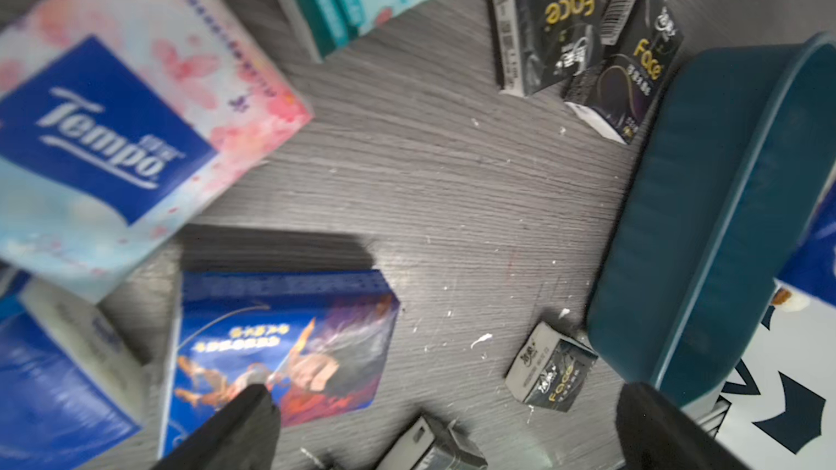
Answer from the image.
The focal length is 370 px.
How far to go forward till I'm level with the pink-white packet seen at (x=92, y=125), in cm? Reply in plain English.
Still 1.7 centimetres.
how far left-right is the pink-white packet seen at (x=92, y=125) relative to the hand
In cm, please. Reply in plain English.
For the pink-white packet seen at (x=92, y=125): 7.7 centimetres to the left.
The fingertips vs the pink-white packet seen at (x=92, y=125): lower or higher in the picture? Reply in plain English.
The fingertips are lower in the picture.
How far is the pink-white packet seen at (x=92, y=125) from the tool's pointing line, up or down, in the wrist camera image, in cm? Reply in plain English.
Nudge it 6.5 centimetres up.
